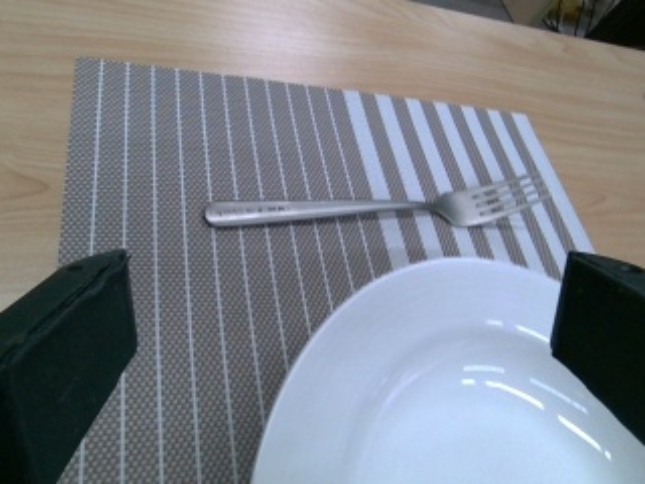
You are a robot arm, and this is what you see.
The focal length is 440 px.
**Question:** need distance the placemat seen at (182,152) to the fork seen at (371,208)
Give it in cm. Just the number.
**Answer:** 10.1

**Question:** What is the depth value of the placemat seen at (182,152) in cm? Just the number.
**Answer:** 21.5

**Question:** depth from camera for the fork seen at (371,208)
Give it in cm. Just the number.
**Answer:** 23.2

**Question:** In this picture, how far from the camera is the point at (398,37) in cm? Just the number.
**Answer:** 32.6

**Question:** From the camera, how far is the plate seen at (464,386) in cm? Just the number.
**Answer:** 19.3

**Question:** what is the distance from camera to the point at (87,85) minus the distance to the point at (311,442)
Give it in cm. Just the number.
**Answer:** 7.4

**Question:** what is distance of the point at (315,263) to the camera
Give it in cm. Just the number.
**Answer:** 21.1

**Question:** How far into the scene is the point at (545,269), counting from the camera in cm? Just the number.
**Answer:** 26.1

